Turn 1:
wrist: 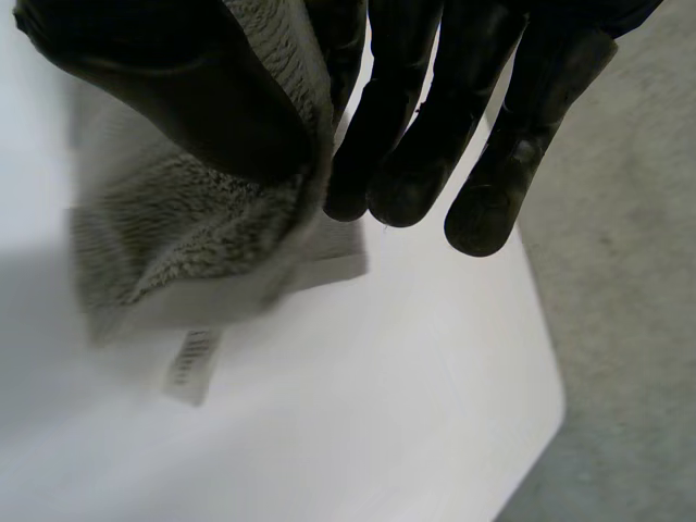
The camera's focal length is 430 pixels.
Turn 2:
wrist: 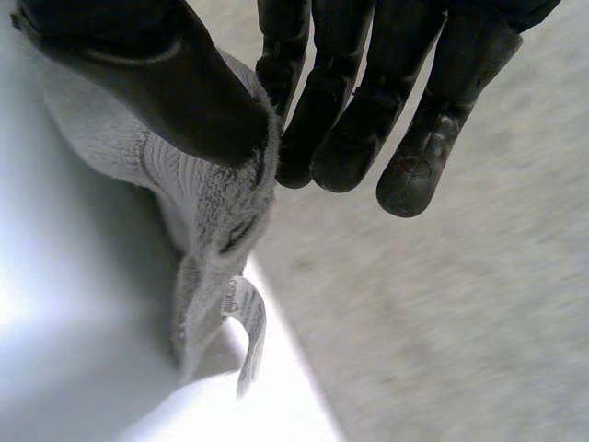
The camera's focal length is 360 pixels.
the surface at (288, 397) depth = 46.6 cm
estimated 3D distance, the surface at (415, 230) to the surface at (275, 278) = 22.6 cm
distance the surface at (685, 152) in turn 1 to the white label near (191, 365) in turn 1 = 56.4 cm
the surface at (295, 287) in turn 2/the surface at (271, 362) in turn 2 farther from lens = the surface at (295, 287) in turn 2
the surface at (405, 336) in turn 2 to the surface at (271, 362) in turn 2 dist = 18.5 cm
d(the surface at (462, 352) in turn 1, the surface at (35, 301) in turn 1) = 38.4 cm
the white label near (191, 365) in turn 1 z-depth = 26.4 cm
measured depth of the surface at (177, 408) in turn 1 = 25.7 cm
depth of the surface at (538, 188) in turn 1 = 60.3 cm
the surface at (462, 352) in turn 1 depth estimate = 46.1 cm
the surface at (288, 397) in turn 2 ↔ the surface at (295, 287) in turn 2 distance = 15.8 cm
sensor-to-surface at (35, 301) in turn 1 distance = 21.7 cm
